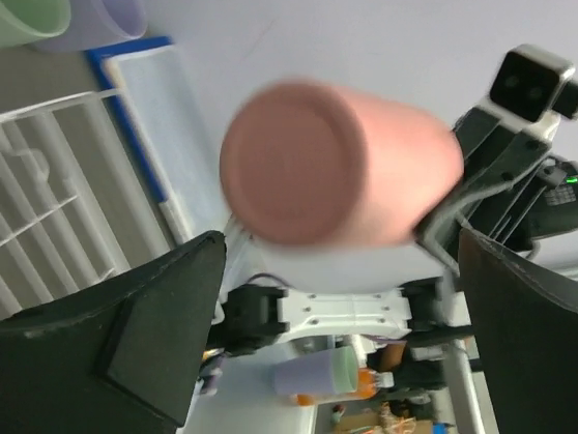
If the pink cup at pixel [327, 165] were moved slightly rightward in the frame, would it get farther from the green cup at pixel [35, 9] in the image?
yes
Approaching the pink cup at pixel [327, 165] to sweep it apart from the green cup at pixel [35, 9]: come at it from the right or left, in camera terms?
left
